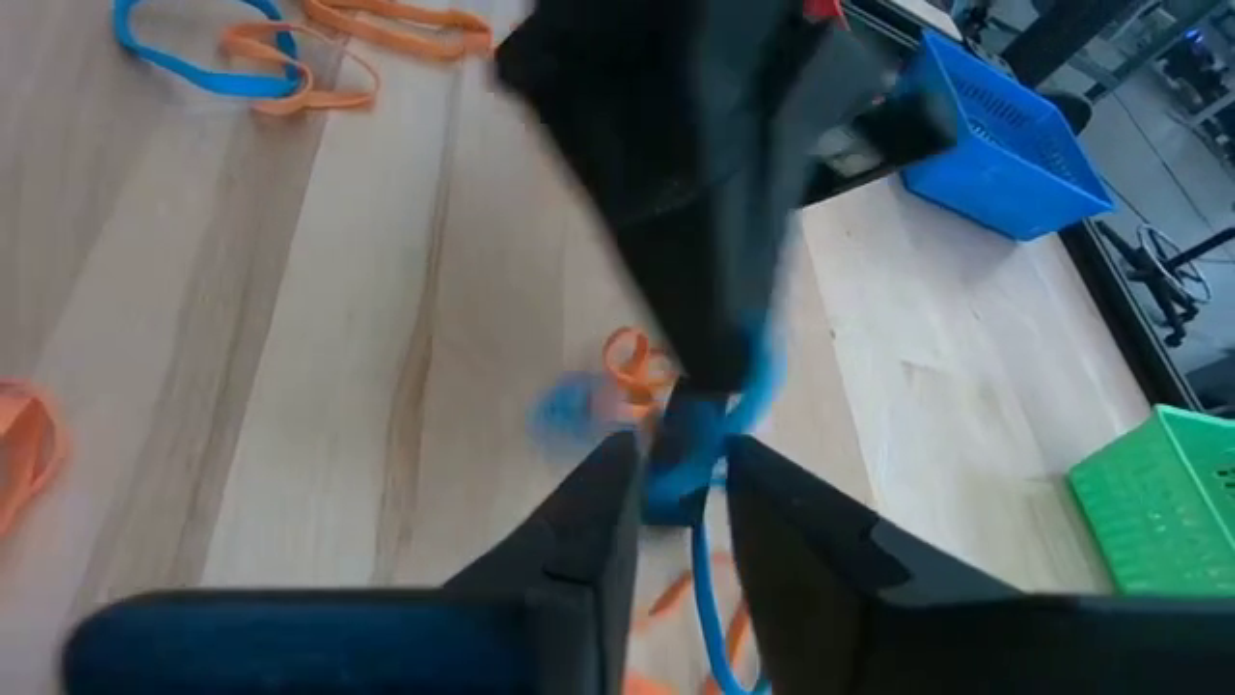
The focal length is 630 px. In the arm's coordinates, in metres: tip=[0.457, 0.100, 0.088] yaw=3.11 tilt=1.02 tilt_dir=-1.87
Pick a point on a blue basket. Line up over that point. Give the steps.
Blue basket: pixel (1014, 176)
Going straight down, the gripper lands at: (525, 585)
Offset right in the image ≈ 0.286 m
Offset up in the image ≈ 0.274 m
Image right, in the arm's axes = (cos(yaw), sin(yaw)) = (cos(3.11), sin(3.11)) = (-1.000, 0.032)
Image up, in the arm's axes = (-sin(yaw), cos(yaw)) = (-0.032, -1.000)
Move = offset right × image right + offset up × image up = 0.286 × (-1.000, 0.032) + 0.274 × (-0.032, -1.000) = (-0.295, -0.265) m
Goal = tip + move = (0.457, 0.100) + (-0.295, -0.265) = (0.162, -0.165) m
Distance to move = √((-0.295)² + (-0.265)²) = 0.397 m
Already lined up (within 0.02 m)? 0.397 ≥ 0.02, so no
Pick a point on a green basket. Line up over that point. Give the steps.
Green basket: pixel (1154, 483)
Going straight down, the gripper lands at: (525, 585)
Offset right in the image ≈ 0.295 m
Offset up in the image ≈ 0.070 m
Image right, in the arm's axes = (cos(yaw), sin(yaw)) = (cos(3.11), sin(3.11)) = (-1.000, 0.032)
Image up, in the arm's axes = (-sin(yaw), cos(yaw)) = (-0.032, -1.000)
Move = offset right × image right + offset up × image up = 0.295 × (-1.000, 0.032) + 0.070 × (-0.032, -1.000) = (-0.297, -0.061) m
Goal = tip + move = (0.457, 0.100) + (-0.297, -0.061) = (0.160, 0.039) m
Distance to move = √((-0.297)² + (-0.061)²) = 0.303 m
Already lined up (within 0.02 m)? 0.303 ≥ 0.02, so no
